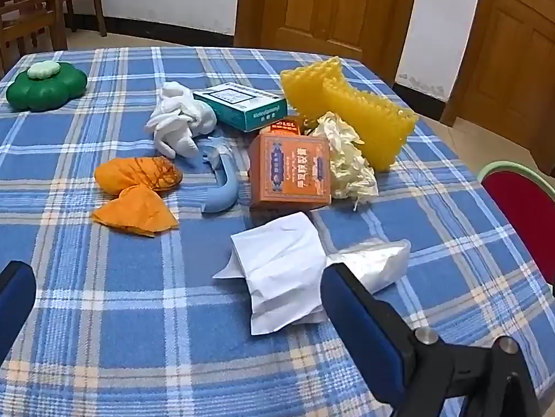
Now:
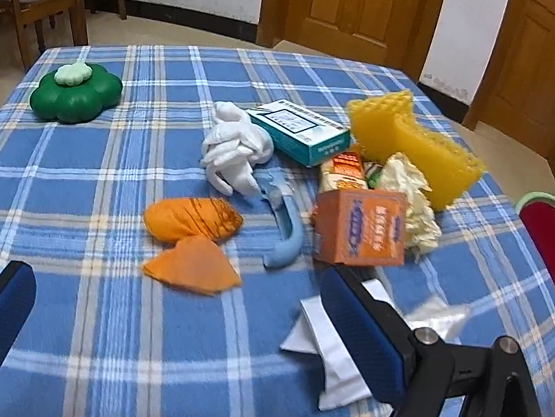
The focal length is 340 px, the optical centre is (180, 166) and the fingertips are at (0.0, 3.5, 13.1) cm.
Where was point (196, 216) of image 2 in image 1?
[138, 169]
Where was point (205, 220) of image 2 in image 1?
[146, 172]
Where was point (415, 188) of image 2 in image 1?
[345, 140]
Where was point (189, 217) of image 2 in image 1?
[131, 170]
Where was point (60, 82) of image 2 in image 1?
[32, 76]
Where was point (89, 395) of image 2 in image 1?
[38, 321]
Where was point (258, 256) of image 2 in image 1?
[197, 205]
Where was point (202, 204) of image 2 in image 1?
[144, 160]
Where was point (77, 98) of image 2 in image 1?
[46, 89]
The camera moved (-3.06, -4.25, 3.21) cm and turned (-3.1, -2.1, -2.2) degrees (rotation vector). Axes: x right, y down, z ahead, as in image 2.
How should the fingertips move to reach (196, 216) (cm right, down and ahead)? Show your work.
Same point in image 1: (138, 169)
Lens distortion: small
Without the rotation = (138, 169) rotated by (3.1, 2.1, 2.2) degrees = (151, 149)
Disparity in y = 149 − 216 = -67 px
Pixels from centre = 149 − 166 = -17 px
Depth = (focal length × move down − pixels from centre × move ahead) / disparity = (340 × (-4.25) − (-17) × 3.21) / (-67) = (-1445 − (-54.57)) / (-67) = -1390.43 / (-67) = 20.8 cm
Right of the camera = (x − centre x) × depth / focal length = (196 − 180) × 20.8 / 340 = 1.0 cm
Down from the camera = (y − centre y) × depth / focal length = (216 − 166) × 20.8 / 340 = 3.1 cm
Offset = (right, down, depth) − fingertips = (1.0, 3.1, 20.8) − (0.0, 3.5, 13.1) = (1.0, -0.4, 7.7) cm
Between the fingers? no
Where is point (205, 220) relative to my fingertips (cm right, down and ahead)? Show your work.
Same point in image 1: (146, 172)
Lens distortion: small
Without the rotation = (146, 172) rotated by (3.1, 2.1, 2.2) degrees = (159, 153)
Disparity in y = 153 − 220 = -67 px
Pixels from centre = 153 − 166 = -13 px
Depth = (focal length × move down − pixels from centre × move ahead) / disparity = (340 × (-4.25) − (-13) × 3.21) / (-67) = (-1445 − (-41.73)) / (-67) = -1403.27 / (-67) = 20.9 cm
Right of the camera = (x − centre x) × depth / focal length = (205 − 180) × 20.9 / 340 = 1.5 cm
Down from the camera = (y − centre y) × depth / focal length = (220 − 166) × 20.9 / 340 = 3.3 cm
Offset = (right, down, depth) − fingertips = (1.5, 3.3, 20.9) − (0.0, 3.5, 13.1) = (1.5, -0.2, 7.8) cm
Between the fingers? no
